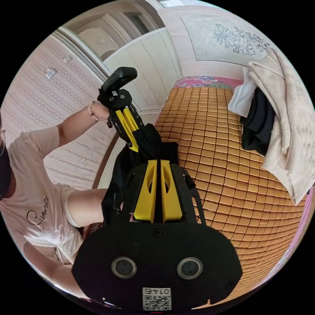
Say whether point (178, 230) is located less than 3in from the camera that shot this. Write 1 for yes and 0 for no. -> 1
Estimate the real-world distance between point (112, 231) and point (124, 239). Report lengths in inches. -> 0.4in.
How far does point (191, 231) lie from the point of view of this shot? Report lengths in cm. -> 4.4cm.
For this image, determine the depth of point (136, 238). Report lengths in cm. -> 4.1cm.
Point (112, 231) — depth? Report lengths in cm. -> 4.3cm.
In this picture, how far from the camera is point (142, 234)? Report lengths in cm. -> 4.3cm.
